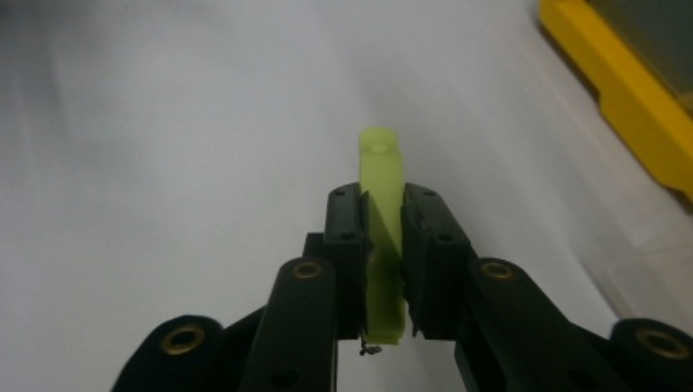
Less than 13cm between the lens and the spot at <160, 33>? True or false? Answer: False.
Less than 10cm between the lens and the spot at <206, 90>? True or false? Answer: False.
Less than 20cm between the lens and the spot at <340, 278>? True or false? Answer: True.
Less than 40cm between the lens and the spot at <466, 149>? True or false? Answer: True.
Less than 10cm between the lens and the spot at <71, 97>? True or false? Answer: False.
Less than 29cm between the lens and the spot at <548, 198>? True or false? Answer: True.
Depth to the spot at <74, 31>, please. Answer in cm. Reply in plain English. Answer: It's 20.8cm away.
How far do you reckon the spot at <71, 97> is from the spot at <206, 90>? Answer in cm. Reply in plain English. Answer: Best guess: 7.3cm.
